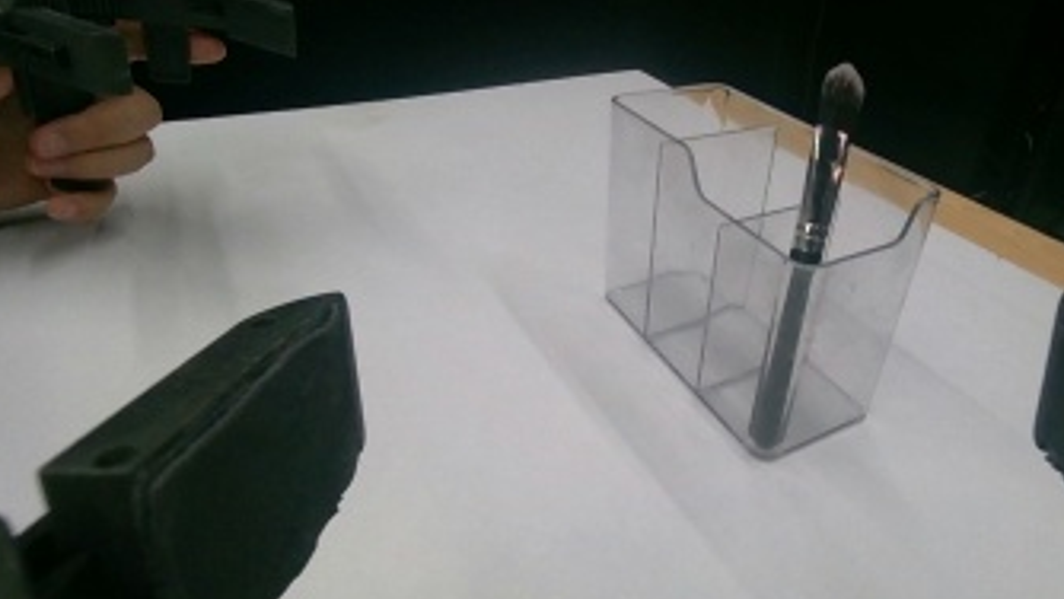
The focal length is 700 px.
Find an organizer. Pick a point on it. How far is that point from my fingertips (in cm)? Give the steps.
Where the fingertips would meet: pixel (687, 307), depth ≈ 11.2 cm
Organizer: pixel (734, 192), depth ≈ 30.3 cm
Ahead = object depth − fingertip depth = 30.3 − 11.2 = 19.1 cm
Right of the fingertips ≈ 3.6 cm
Down from the fingertips ≈ -3.9 cm
Straight-line distance = √(ahead² + right² + down²) = √(19.1² + 3.6² + (-3.9)²) = 19.8 cm
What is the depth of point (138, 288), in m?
0.327
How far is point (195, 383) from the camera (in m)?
0.065
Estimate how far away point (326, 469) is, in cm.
7.8
